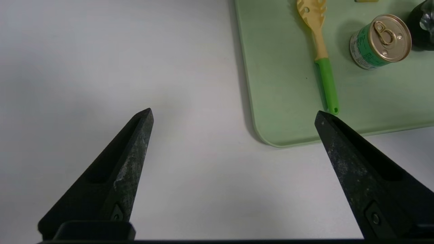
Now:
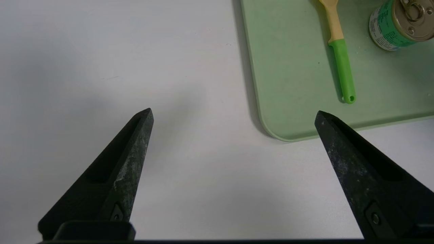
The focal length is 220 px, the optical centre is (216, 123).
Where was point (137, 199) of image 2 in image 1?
[138, 198]
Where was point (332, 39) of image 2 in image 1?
[318, 57]
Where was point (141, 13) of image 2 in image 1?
[148, 29]
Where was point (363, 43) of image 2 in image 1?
[345, 62]
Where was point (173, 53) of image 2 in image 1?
[176, 65]
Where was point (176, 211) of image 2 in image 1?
[175, 212]
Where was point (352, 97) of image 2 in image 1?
[336, 108]
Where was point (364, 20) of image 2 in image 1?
[345, 42]
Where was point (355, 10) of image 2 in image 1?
[338, 33]
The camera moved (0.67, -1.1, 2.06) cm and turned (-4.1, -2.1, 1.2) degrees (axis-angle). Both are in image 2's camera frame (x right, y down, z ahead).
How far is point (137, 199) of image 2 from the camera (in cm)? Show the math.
Match in image 1: (138, 198)
Lens distortion: small
With the camera's turn undone = (138, 198) rotated by (4.1, 2.1, -1.2) degrees = (150, 182)
Parallax in y = 182 - 199 = -17 px
Pixels from centre = 182 - 123 = 59 px
Depth = (focal length × move down - pixels from centre × move ahead) / parallax = (220 × (-1.1) - 59 × 2.06) / (-17) = (-242 - 121.54) / (-17) = -363.54 / (-17) = 21.4 cm
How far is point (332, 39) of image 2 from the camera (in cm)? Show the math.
Match in image 1: (318, 57)
Lens distortion: small
With the camera's turn undone = (318, 57) rotated by (4.1, 2.1, -1.2) degrees = (329, 36)
Parallax in x = 329 - 332 = -3 px, too small to triangulate
Depth by eye ≈ 25.2 cm
